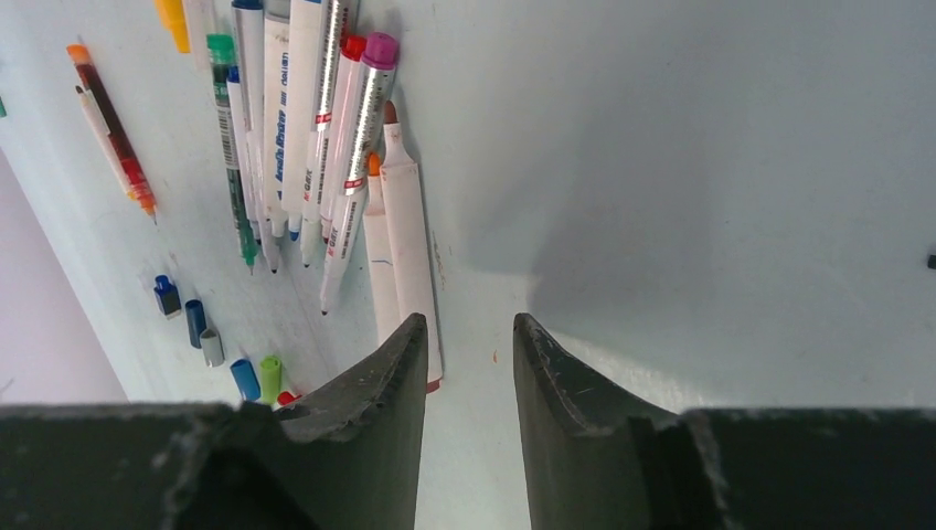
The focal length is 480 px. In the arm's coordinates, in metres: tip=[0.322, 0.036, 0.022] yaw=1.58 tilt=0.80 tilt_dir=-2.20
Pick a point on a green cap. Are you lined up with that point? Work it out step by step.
Green cap: pixel (219, 41)
Where the gripper would land, going straight down: (499, 303)
Error right in the image ≈ -0.139 m
Error up in the image ≈ 0.082 m
Image right, in the arm's axes = (cos(yaw), sin(yaw)) = (cos(1.58), sin(1.58)) = (-0.009, 1.000)
Image up, in the arm's axes = (-sin(yaw), cos(yaw)) = (-1.000, -0.009)
Move = error right × image right + error up × image up = -0.139 × (-0.009, 1.000) + 0.082 × (-1.000, -0.009) = (-0.081, -0.140) m
Target = tip + move = (0.322, 0.036) + (-0.081, -0.140) = (0.241, -0.104) m
Length of the move = √((-0.081)² + (-0.140)²) = 0.162 m
Lined up (within 0.02 m)? 0.162 ≥ 0.02, so no
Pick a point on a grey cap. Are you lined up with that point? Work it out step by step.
Grey cap: pixel (212, 350)
Where the gripper would land, going straight down: (499, 303)
Error right in the image ≈ -0.258 m
Error up in the image ≈ -0.128 m
Image right, in the arm's axes = (cos(yaw), sin(yaw)) = (cos(1.58), sin(1.58)) = (-0.009, 1.000)
Image up, in the arm's axes = (-sin(yaw), cos(yaw)) = (-1.000, -0.009)
Move = error right × image right + error up × image up = -0.258 × (-0.009, 1.000) + (-0.128) × (-1.000, -0.009) = (0.130, -0.257) m
Target = tip + move = (0.322, 0.036) + (0.130, -0.257) = (0.452, -0.221) m
Length of the move = √(0.130² + (-0.257)²) = 0.288 m
Lined up (within 0.02 m)? 0.288 ≥ 0.02, so no
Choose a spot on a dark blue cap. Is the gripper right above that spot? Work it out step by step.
Dark blue cap: pixel (242, 369)
Where the gripper would land, going straight down: (499, 303)
Error right in the image ≈ -0.213 m
Error up in the image ≈ -0.125 m
Image right, in the arm's axes = (cos(yaw), sin(yaw)) = (cos(1.58), sin(1.58)) = (-0.009, 1.000)
Image up, in the arm's axes = (-sin(yaw), cos(yaw)) = (-1.000, -0.009)
Move = error right × image right + error up × image up = -0.213 × (-0.009, 1.000) + (-0.125) × (-1.000, -0.009) = (0.127, -0.212) m
Target = tip + move = (0.322, 0.036) + (0.127, -0.212) = (0.449, -0.176) m
Length of the move = √(0.127² + (-0.212)²) = 0.247 m
Lined up (within 0.02 m)? 0.247 ≥ 0.02, so no
